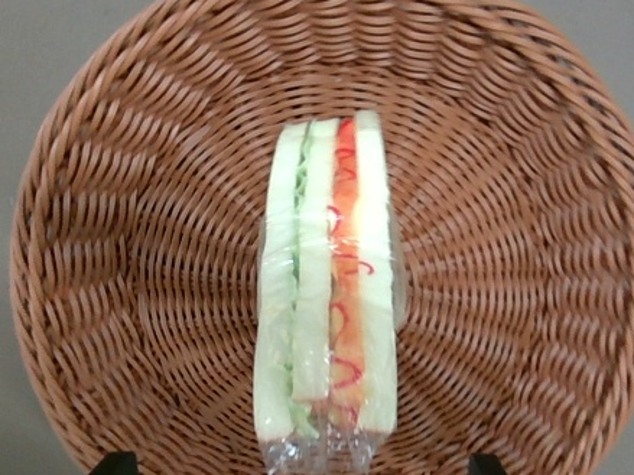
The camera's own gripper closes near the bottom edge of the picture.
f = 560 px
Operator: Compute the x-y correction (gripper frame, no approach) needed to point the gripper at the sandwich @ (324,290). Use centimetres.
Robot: 0.3 cm to the right / 4.2 cm up
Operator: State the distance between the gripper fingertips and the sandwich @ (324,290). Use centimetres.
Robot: 6.4 cm
